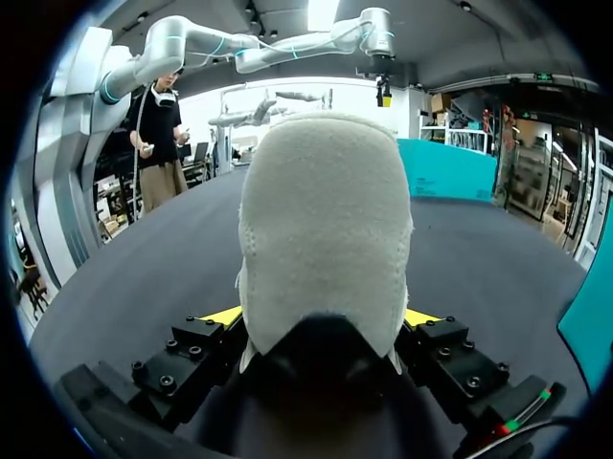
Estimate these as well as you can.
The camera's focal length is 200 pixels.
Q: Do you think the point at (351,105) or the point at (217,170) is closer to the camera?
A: point at (217,170)
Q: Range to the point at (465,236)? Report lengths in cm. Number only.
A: 24.8
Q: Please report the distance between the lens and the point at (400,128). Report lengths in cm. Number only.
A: 426.3
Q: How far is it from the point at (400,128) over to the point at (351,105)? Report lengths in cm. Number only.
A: 134.5
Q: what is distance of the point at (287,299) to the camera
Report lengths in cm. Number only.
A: 6.4
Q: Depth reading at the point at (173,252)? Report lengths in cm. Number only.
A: 21.4
